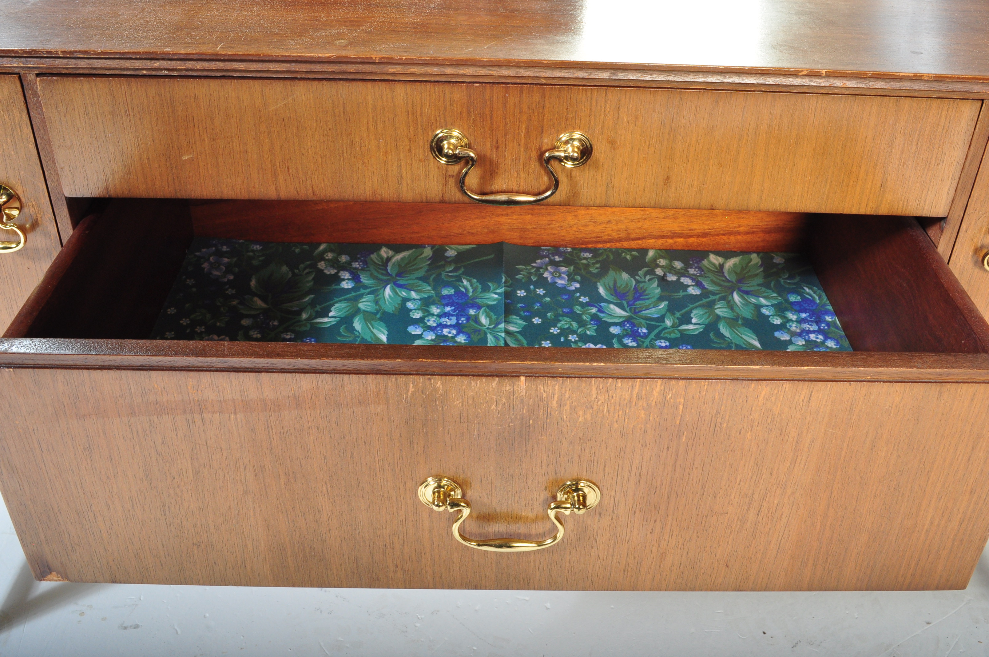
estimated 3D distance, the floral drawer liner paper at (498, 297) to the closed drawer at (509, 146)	23 centimeters
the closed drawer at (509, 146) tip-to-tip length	67 centimeters
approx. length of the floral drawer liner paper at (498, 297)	59 centimeters
